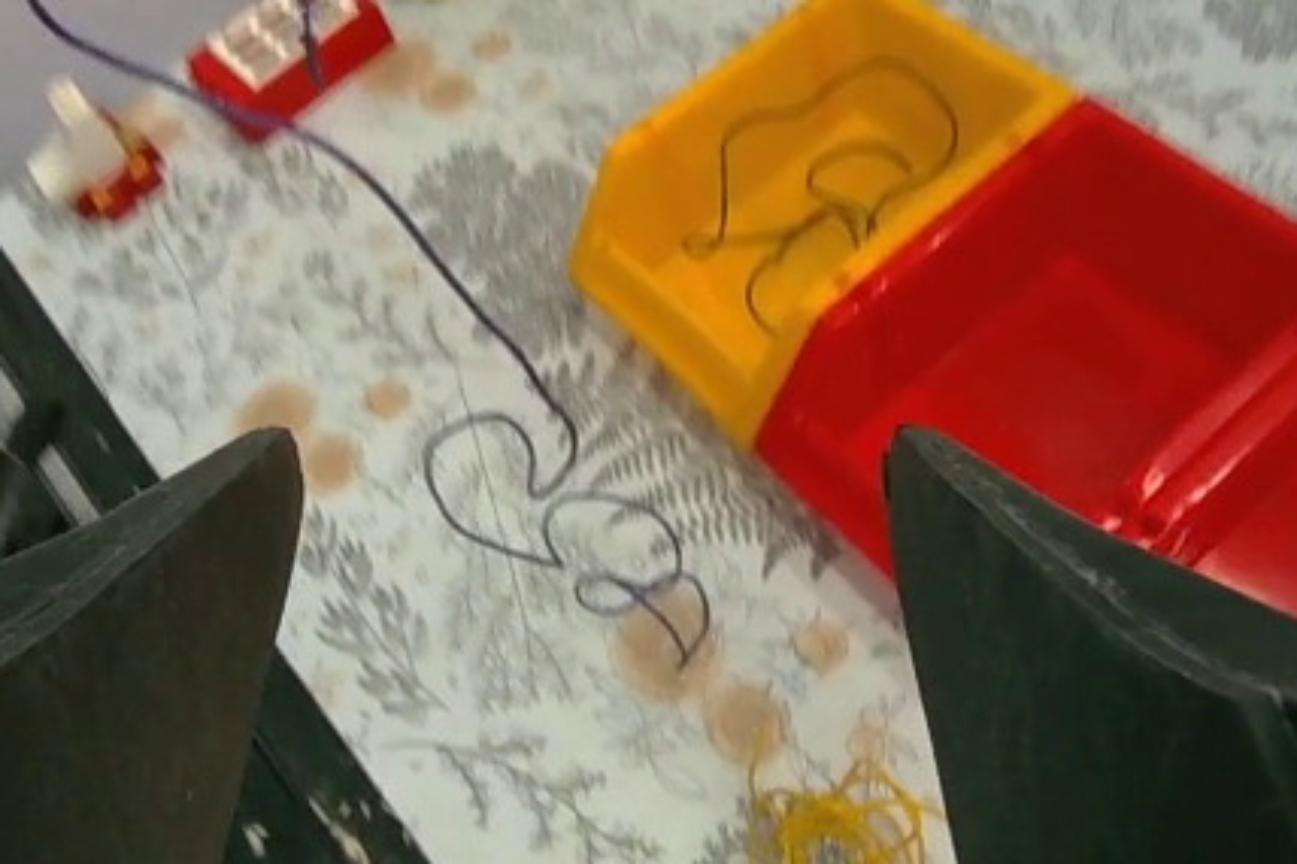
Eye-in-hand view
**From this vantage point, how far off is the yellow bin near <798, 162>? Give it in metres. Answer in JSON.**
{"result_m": 0.549}

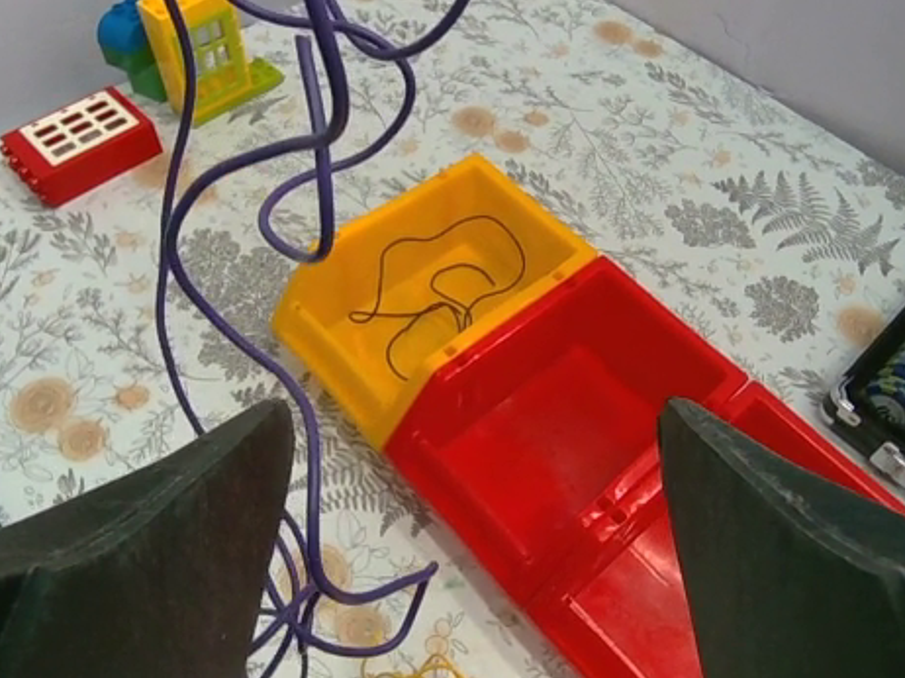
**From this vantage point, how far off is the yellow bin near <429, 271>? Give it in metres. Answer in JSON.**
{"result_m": 0.562}

